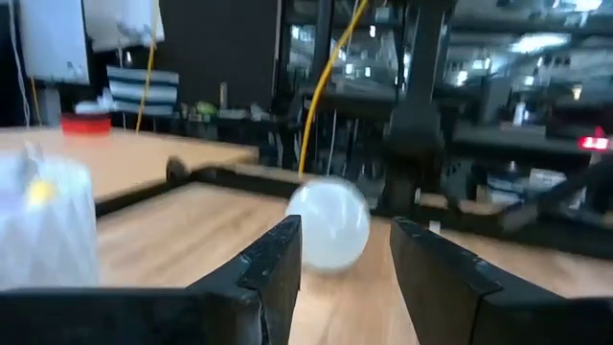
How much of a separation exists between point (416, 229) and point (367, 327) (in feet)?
0.618

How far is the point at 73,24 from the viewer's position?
308.2 cm

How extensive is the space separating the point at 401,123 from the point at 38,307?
44.9 cm

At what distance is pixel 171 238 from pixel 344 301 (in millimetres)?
210

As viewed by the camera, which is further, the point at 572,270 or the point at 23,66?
the point at 23,66

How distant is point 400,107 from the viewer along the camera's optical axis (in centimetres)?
45.4

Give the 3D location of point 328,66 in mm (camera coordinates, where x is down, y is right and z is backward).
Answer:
(-289, 50, -821)

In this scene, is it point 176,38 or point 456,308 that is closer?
point 456,308

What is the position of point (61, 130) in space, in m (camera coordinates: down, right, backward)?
(-0.142, -0.783, -0.970)

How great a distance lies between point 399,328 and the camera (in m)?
0.247

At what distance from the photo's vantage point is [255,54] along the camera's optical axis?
2.918 metres

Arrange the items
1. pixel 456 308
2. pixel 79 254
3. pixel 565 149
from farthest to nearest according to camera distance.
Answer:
pixel 565 149 → pixel 79 254 → pixel 456 308

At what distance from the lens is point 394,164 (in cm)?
46.5

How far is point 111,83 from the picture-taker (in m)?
2.014

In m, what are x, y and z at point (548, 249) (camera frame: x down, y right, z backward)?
(0.101, 0.326, -0.419)

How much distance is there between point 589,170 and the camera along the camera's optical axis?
39.6 centimetres

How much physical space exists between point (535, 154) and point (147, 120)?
2076mm

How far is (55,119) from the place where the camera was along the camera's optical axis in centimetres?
347.7

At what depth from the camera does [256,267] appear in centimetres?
6.7

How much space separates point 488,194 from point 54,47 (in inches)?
175.71

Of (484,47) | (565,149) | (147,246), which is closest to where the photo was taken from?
(147,246)

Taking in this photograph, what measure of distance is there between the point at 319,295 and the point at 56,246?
20.4 centimetres

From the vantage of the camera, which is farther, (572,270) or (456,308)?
(572,270)
